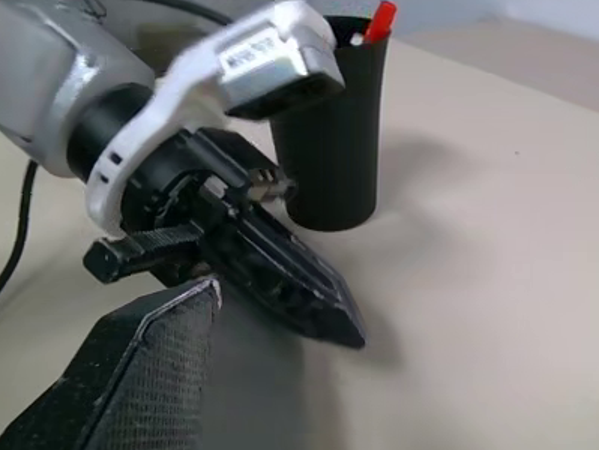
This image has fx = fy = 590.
camera to pixel (511,0) distance pls
In m, please. 0.789m
Please identify which of pixel (74,375) and pixel (278,95) is nearest the camera. pixel (74,375)
what depth is pixel (425,416) at
In m, please. 0.236m
Give the depth of pixel (123,96) relative to the camera. In m, please. 0.278m
Please give distance of pixel (511,0) from pixel (425,416). In m, please. 0.713m
For the log: distance between pixel (123,96) and pixel (278,95) in m? 0.083m
how far is it pixel (204,110) to pixel (146,426)
In m, please. 0.203m
camera to pixel (146,426) distance pls
In m, please. 0.071m
